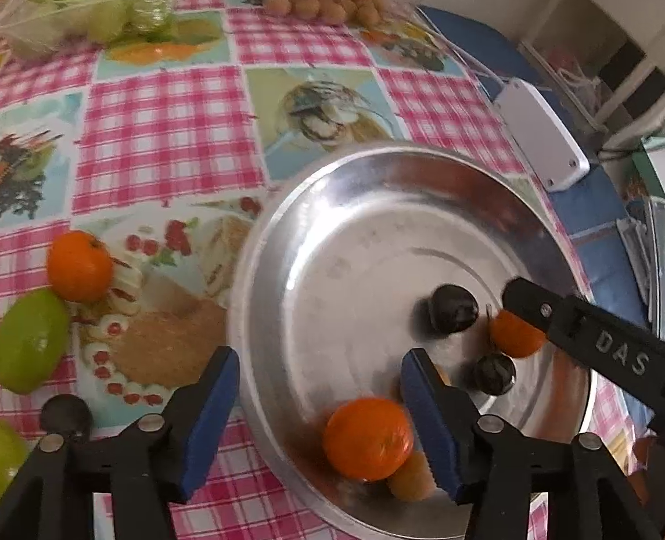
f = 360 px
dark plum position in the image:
x=65, y=416
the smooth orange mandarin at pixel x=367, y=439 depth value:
13.6 centimeters
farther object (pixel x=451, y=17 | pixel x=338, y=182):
pixel x=451, y=17
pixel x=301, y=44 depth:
27.2 centimeters
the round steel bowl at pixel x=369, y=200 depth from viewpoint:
21.6 centimeters
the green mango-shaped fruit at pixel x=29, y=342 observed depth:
11.2 centimeters
